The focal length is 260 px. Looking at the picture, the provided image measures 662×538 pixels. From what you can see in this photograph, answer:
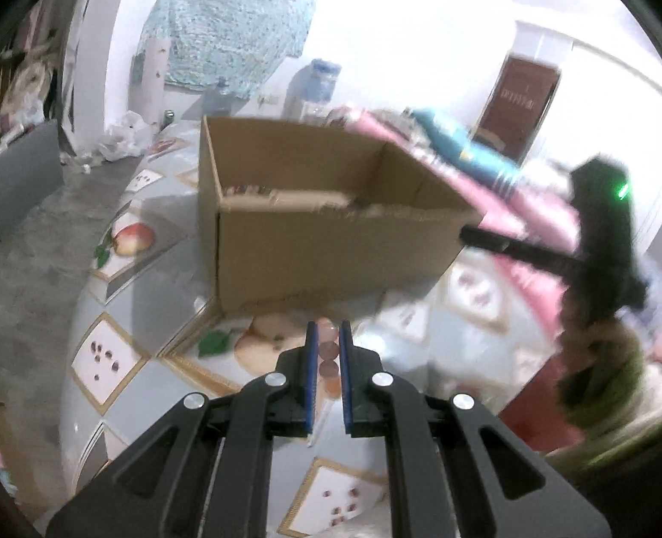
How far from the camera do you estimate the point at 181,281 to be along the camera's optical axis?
223mm

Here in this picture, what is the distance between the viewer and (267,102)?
187.2cm

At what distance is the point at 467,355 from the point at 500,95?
11.229ft

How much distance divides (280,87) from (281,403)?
7.775ft

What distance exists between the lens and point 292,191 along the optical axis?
396 millimetres

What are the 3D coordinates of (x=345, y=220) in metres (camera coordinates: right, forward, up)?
(0.010, 0.181, 0.033)

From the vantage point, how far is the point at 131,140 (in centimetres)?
117.2

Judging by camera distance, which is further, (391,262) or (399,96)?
(399,96)

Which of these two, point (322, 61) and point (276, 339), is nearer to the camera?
point (276, 339)

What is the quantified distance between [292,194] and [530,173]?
52.78 inches

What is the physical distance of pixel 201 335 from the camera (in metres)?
0.194

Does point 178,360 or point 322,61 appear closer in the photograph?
point 178,360

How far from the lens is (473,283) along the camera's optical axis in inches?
14.21

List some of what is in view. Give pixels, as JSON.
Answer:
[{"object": "pink bead bracelet", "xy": [329, 350]}]

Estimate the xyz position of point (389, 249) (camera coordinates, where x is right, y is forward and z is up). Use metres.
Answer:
(0.054, 0.235, 0.018)

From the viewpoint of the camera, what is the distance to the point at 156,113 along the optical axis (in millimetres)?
1426

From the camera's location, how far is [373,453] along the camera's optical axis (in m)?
0.165

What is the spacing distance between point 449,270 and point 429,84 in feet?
8.716
